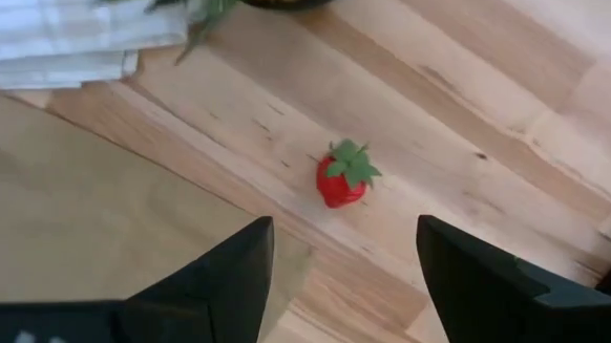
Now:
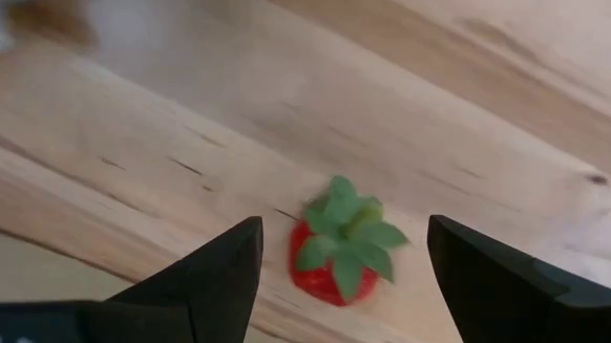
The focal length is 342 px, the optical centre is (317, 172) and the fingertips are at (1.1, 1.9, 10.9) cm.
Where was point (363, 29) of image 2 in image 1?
[370, 63]
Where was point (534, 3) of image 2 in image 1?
[454, 62]
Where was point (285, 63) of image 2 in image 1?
[326, 74]
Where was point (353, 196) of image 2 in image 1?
[354, 150]
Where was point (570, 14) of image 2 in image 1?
[471, 70]
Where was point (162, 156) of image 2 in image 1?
[247, 117]
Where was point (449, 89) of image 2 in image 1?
[412, 100]
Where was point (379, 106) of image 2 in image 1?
[374, 103]
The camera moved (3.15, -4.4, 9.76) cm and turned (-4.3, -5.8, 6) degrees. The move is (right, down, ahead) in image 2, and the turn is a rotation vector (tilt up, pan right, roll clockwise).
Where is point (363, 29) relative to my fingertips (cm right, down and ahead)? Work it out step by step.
Match in image 1: (370, 63)
Lens distortion: small
Without the rotation = (370, 63) rotated by (4.3, 5.8, -6) degrees = (394, 24)
Parallax in x = 394 - 363 = 31 px
Pixels from centre = 394 - 317 = 77 px
Depth = (focal length * move right - pixels from centre * move ahead) / parallax = (342 * 3.15 - 77 * 9.76) / 31 = (1077.3 - 751.52) / 31 = 325.78 / 31 = 10.5 cm
Right of the camera = (x - centre x) * depth / focal length = (363 - 317) * 10.5 / 342 = 1.4 cm
Down from the camera = (y - centre y) * depth / focal length = (29 - 172) * 10.5 / 342 = -4.4 cm
Offset = (right, down, depth) - fingertips = (1.4, -4.4, 10.5) - (1.1, 1.9, 10.9) = (0.3, -6.3, -0.4) cm
Between the fingers? no
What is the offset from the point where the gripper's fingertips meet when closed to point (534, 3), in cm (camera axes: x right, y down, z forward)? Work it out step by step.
Match in image 1: (454, 62)
Lens distortion: small
Without the rotation = (454, 62) rotated by (4.3, 5.8, -6) degrees = (486, 10)
Parallax in x = 486 - 534 = -48 px
Pixels from centre = 486 - 317 = 169 px
Depth = (focal length * move right - pixels from centre * move ahead) / parallax = (342 * 3.15 - 169 * 9.76) / (-48) = (1077.3 - 1649.44) / (-48) = -572.14 / (-48) = 11.9 cm
Right of the camera: about 7.7 cm
Down from the camera: about -6.0 cm
Offset = (right, down, depth) - fingertips = (7.7, -6.0, 11.9) - (1.1, 1.9, 10.9) = (6.6, -7.9, 1.0) cm
Between the fingers? no
